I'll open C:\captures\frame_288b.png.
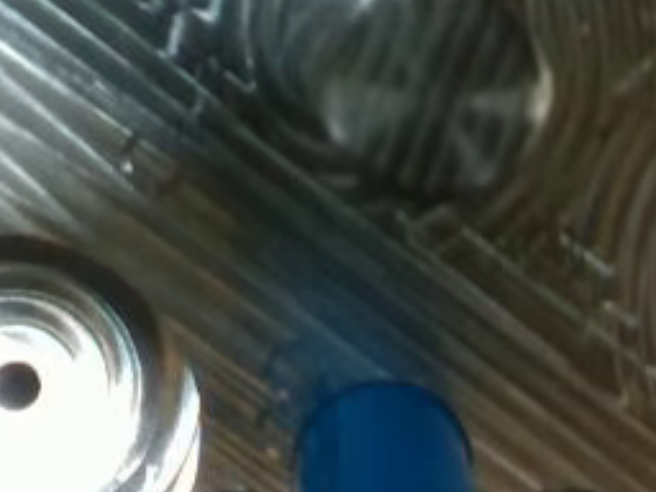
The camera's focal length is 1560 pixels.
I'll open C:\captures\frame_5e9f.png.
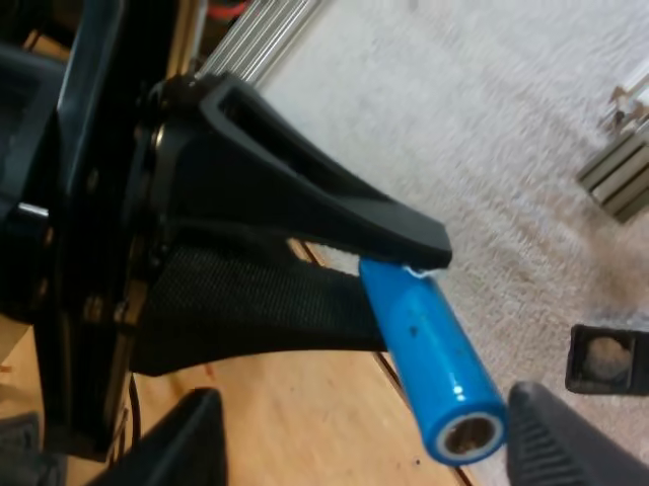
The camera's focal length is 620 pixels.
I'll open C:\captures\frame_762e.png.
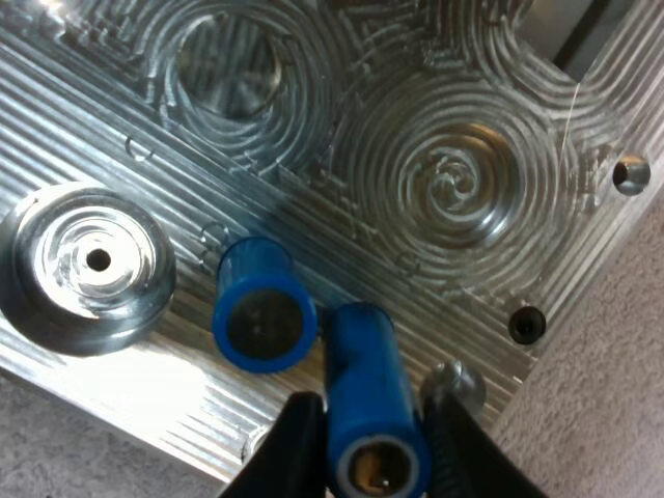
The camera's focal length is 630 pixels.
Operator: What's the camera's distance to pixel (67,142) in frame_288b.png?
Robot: 5.9 inches
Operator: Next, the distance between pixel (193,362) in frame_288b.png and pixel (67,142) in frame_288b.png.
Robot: 1.0 inches
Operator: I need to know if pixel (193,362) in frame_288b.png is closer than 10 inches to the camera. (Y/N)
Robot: Y
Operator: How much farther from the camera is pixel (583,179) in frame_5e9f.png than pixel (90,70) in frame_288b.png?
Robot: 8.3 inches
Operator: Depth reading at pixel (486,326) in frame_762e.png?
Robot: 6.5 inches
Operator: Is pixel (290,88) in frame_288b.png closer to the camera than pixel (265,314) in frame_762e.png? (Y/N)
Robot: N
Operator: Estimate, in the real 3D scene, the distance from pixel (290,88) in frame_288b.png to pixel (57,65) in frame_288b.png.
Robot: 0.9 inches
